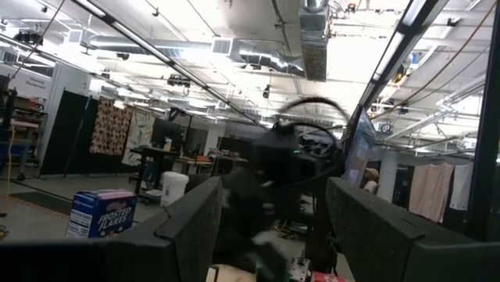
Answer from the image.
wrist camera: gripper needs up or down to point at the blue cereal box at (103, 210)?
Answer:
down
How much further along its pointing direction must the tool tip go to reach the level of the blue cereal box in cm? No need to be exact.
Answer:
18 cm
Quick one: lateral offset from the jaws to the blue cereal box in cm? No need to be exact.
Answer:
left: 20 cm
